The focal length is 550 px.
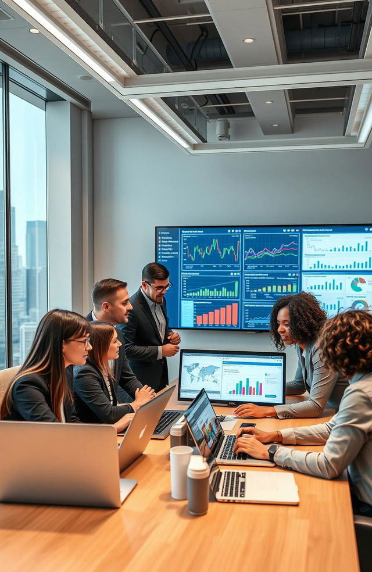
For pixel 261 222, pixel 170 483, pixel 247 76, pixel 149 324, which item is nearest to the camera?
pixel 170 483

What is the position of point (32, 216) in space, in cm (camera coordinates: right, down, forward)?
(-137, -62, 491)

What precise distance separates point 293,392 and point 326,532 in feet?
5.37

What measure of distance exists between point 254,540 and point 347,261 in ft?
12.1

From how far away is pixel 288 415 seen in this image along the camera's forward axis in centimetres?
270

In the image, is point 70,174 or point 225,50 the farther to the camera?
point 70,174

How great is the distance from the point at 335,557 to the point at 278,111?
3.60m

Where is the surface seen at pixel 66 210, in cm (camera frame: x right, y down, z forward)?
(-112, -70, 513)

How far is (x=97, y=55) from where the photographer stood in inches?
90.0

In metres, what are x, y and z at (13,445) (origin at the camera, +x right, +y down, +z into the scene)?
(-0.51, 0.47, 1.63)

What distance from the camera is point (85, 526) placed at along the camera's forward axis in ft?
5.10

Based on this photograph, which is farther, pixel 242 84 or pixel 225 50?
pixel 225 50

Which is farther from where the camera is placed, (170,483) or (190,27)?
(190,27)

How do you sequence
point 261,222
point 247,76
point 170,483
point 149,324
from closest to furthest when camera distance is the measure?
point 170,483 < point 247,76 < point 149,324 < point 261,222

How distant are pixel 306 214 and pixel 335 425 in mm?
3383

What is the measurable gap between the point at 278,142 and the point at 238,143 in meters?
0.30

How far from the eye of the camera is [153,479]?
191 cm

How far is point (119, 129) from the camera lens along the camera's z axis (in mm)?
5395

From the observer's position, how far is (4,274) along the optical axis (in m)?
4.33

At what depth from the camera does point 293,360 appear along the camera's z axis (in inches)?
198

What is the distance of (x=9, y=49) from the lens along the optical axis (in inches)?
155

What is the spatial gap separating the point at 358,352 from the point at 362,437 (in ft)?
0.91

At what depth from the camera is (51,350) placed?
205 cm
